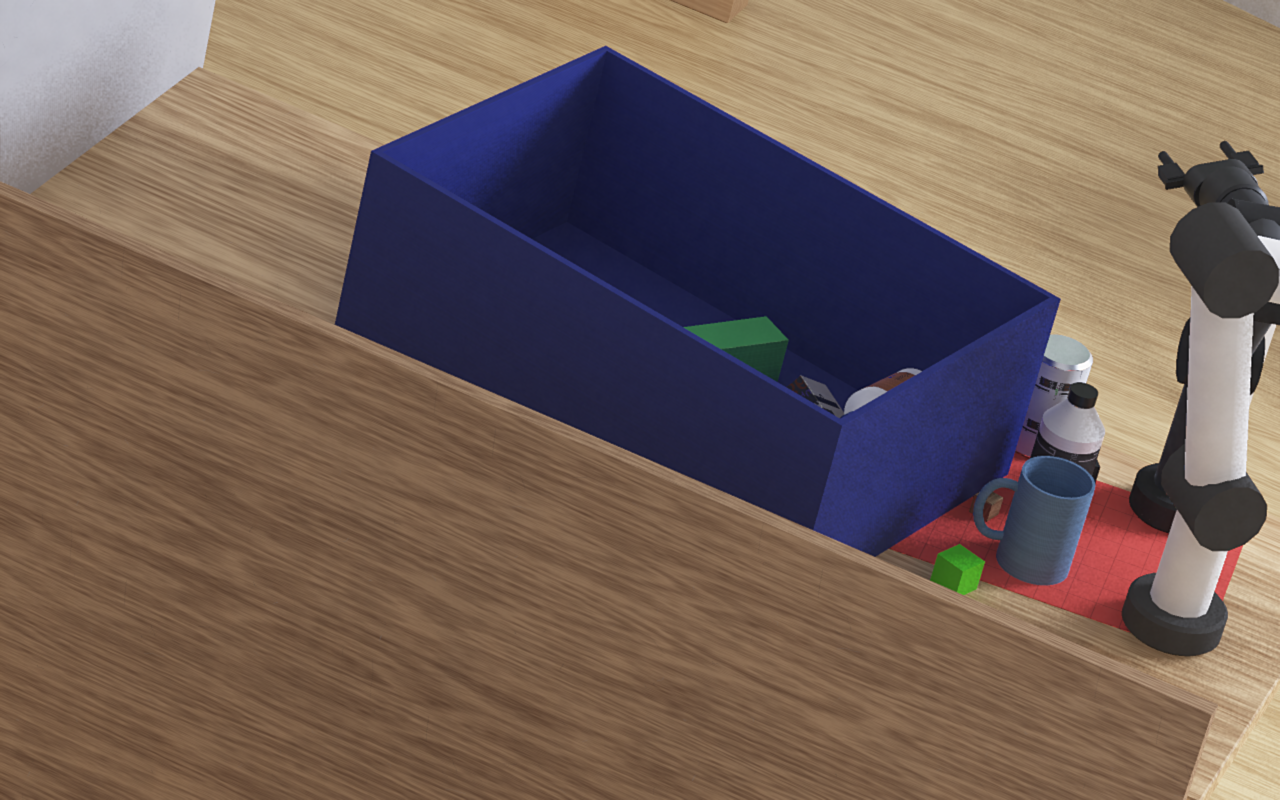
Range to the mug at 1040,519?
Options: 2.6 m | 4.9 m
4.9 m
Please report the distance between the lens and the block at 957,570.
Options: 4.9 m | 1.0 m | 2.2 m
4.9 m
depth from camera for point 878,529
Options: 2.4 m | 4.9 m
4.9 m
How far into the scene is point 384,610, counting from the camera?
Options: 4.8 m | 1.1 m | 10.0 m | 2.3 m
4.8 m
